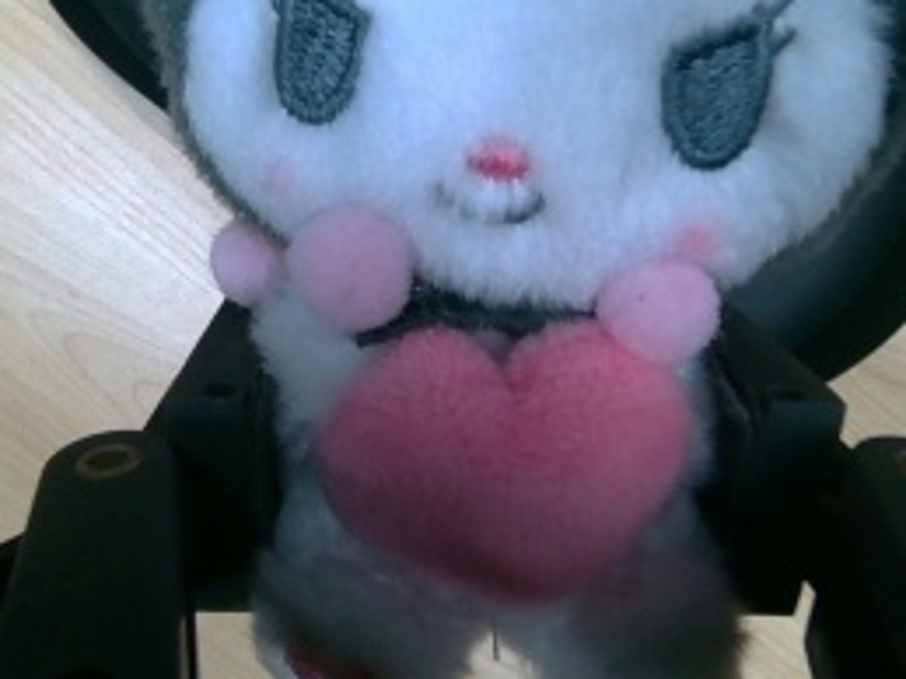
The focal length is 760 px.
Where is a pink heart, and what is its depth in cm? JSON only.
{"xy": [501, 470], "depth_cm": 6.6}
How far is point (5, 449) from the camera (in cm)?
27.9
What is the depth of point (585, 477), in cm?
6.5
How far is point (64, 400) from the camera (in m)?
0.272
